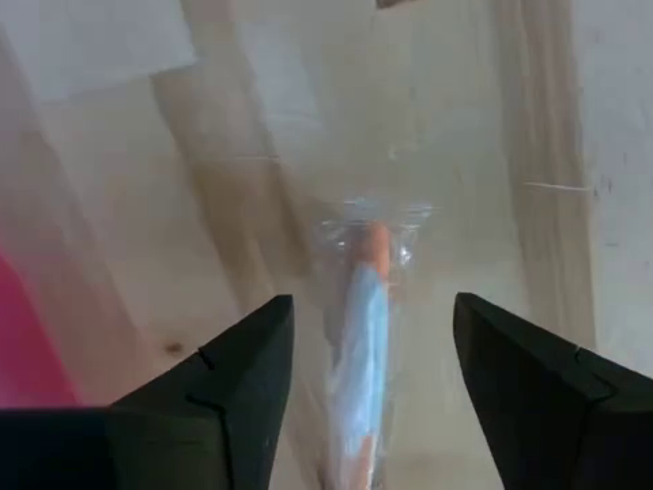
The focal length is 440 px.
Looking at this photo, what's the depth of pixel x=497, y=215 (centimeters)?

Looks like 11.5 cm.

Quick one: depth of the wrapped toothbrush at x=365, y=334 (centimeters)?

Looks like 12.4 cm.

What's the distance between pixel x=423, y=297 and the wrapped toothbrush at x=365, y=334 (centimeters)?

I get 1.9 cm.

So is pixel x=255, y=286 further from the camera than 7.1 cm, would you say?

Yes

